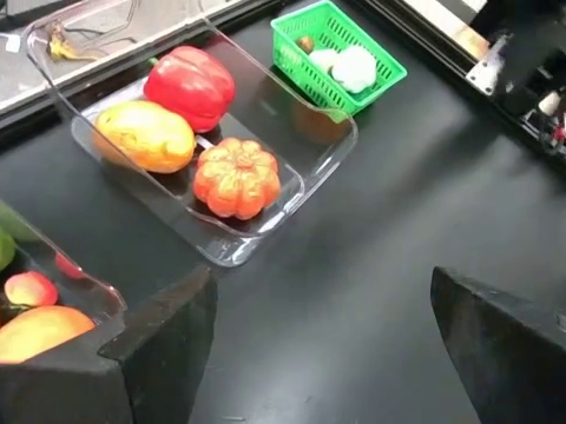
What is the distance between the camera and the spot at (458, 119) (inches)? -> approx. 22.5 inches
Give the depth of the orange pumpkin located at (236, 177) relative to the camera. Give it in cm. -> approx. 34.6 centimetres
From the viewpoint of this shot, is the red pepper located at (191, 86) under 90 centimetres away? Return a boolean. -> true
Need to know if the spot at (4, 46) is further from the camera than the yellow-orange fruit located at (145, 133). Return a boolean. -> true
